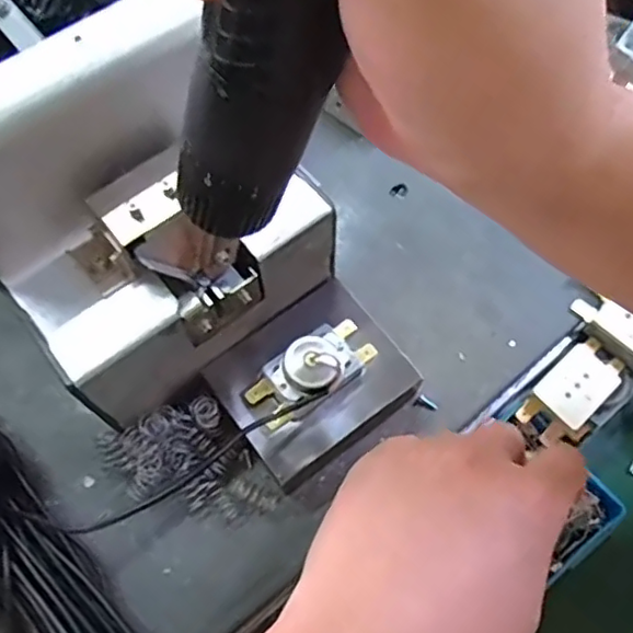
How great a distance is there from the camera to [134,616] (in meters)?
0.280

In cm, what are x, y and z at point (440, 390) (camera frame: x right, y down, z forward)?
(6.1, 3.7, 32.1)

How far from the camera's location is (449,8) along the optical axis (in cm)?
10.9

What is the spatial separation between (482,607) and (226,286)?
5.90 inches

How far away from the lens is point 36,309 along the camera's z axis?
0.254m

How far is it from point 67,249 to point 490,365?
8.11 inches

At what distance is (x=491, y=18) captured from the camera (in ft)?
0.374

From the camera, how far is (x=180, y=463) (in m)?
0.295

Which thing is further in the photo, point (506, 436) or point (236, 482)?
point (236, 482)

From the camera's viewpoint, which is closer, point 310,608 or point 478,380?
point 310,608

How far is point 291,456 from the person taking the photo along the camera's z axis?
28.5 centimetres

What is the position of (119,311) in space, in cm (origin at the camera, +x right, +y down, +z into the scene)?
(-7.7, -0.2, 25.4)

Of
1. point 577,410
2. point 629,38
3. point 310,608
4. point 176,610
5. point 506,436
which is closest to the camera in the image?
point 310,608

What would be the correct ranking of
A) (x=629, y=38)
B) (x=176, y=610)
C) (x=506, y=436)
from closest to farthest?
(x=506, y=436), (x=176, y=610), (x=629, y=38)

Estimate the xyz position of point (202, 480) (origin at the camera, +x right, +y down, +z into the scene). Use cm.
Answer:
(-5.2, 7.5, 29.7)

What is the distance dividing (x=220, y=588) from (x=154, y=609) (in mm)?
29

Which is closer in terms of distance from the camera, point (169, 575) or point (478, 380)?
point (169, 575)

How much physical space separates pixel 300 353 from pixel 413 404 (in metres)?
0.070

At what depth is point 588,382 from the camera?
0.317 meters

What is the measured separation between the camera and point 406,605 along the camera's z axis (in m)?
0.194

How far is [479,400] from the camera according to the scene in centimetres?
32.1

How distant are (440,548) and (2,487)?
0.609 ft

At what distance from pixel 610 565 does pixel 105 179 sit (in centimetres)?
29.4
